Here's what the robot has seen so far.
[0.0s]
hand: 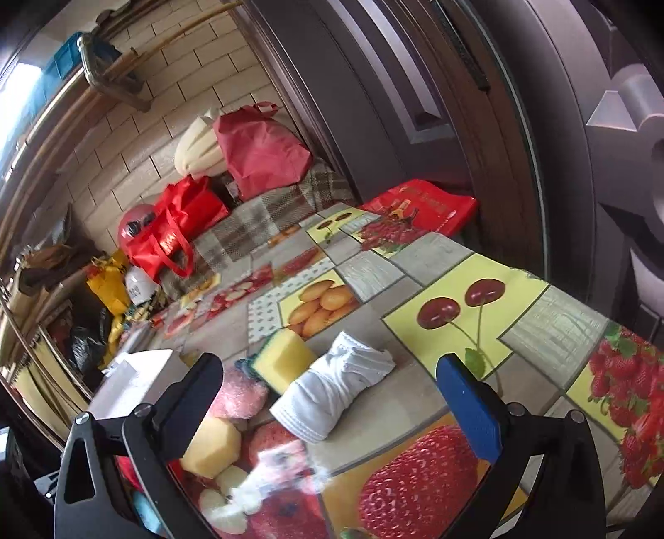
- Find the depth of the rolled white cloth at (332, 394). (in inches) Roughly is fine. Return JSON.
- {"result_in": 6}
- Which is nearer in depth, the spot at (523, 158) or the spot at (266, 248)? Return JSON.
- {"result": "spot at (523, 158)"}
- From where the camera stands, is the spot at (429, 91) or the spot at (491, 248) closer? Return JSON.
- {"result": "spot at (429, 91)"}
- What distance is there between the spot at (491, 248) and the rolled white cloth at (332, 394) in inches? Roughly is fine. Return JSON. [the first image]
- {"result_in": 22}
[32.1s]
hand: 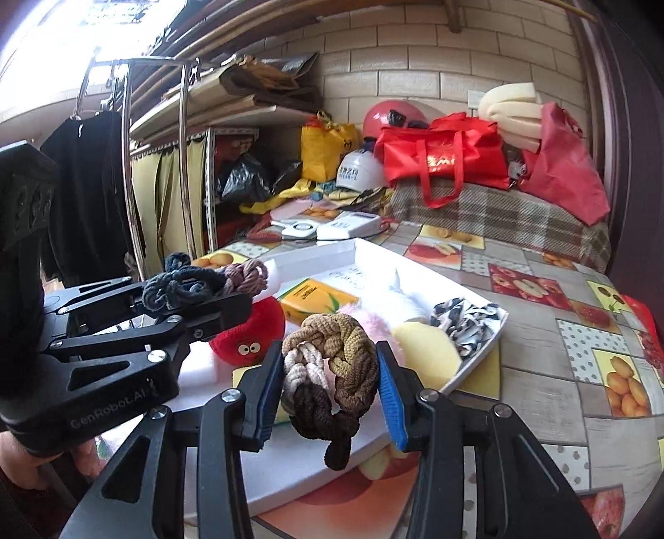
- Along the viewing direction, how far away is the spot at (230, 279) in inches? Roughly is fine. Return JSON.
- {"result_in": 5}
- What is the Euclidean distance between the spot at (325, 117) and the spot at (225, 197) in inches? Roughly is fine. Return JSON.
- {"result_in": 22}
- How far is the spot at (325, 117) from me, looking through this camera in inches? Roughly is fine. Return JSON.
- {"result_in": 36}
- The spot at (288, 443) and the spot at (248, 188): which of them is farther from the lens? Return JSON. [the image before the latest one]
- {"result": "spot at (248, 188)"}
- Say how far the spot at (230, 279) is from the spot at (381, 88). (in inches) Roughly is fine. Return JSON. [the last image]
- {"result_in": 46}
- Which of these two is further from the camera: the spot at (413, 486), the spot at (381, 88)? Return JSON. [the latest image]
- {"result": "spot at (381, 88)"}
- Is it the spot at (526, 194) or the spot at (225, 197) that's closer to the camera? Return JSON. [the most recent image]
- {"result": "spot at (526, 194)"}
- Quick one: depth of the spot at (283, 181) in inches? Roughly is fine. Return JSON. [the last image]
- {"result_in": 38}
